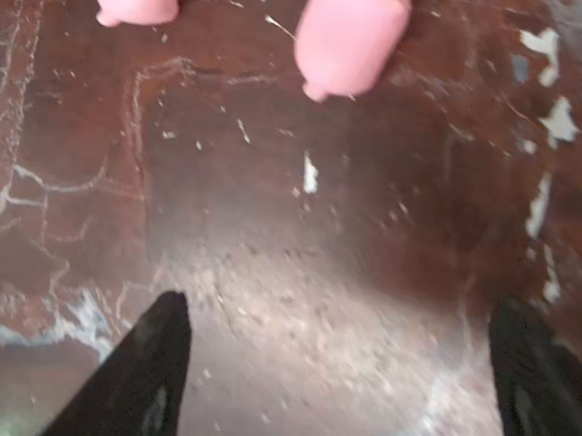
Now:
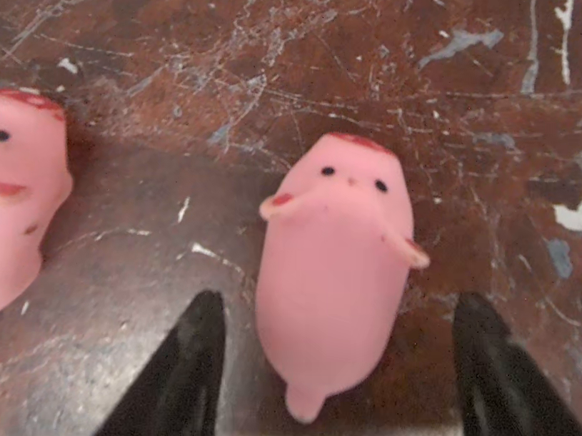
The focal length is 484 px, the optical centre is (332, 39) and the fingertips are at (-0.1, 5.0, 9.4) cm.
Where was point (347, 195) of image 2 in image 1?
out of view
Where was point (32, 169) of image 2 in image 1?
out of view
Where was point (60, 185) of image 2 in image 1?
out of view
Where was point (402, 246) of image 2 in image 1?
[393, 0]
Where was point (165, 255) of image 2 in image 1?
[249, 20]
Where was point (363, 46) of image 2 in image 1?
out of view
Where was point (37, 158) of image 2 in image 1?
out of view
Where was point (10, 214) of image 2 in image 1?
out of view
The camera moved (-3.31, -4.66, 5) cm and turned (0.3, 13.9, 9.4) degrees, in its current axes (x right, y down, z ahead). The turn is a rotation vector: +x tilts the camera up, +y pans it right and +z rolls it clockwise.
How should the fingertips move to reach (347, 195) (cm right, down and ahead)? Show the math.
Same point in image 1: out of view, so can't triangulate
Estimated depth ≈ 9.6 cm
Right of the camera ≈ 0.3 cm
Down from the camera ≈ 2.9 cm
From the fingertips = (right, down, depth) − fingertips = (0.3, 2.9, 9.6) − (-0.1, 5.0, 9.4) = (0.4, -2.1, 0.2) cm
Would closing now pinch that exact spot? no
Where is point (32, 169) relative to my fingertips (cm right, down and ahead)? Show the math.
Same point in image 1: out of view, so can't triangulate
Estimated depth ≈ 10.4 cm
Right of the camera ≈ -6.4 cm
Down from the camera ≈ 2.6 cm
From the fingertips = (right, down, depth) − fingertips = (-6.4, 2.6, 10.4) − (-0.1, 5.0, 9.4) = (-6.3, -2.4, 1.0) cm
Would closing now pinch that exact spot? no
